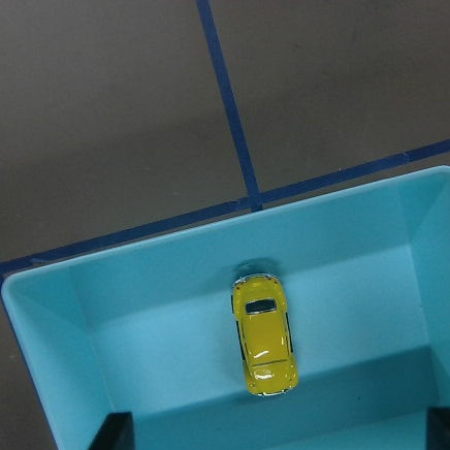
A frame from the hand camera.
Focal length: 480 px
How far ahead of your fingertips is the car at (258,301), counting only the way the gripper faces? 242 millimeters
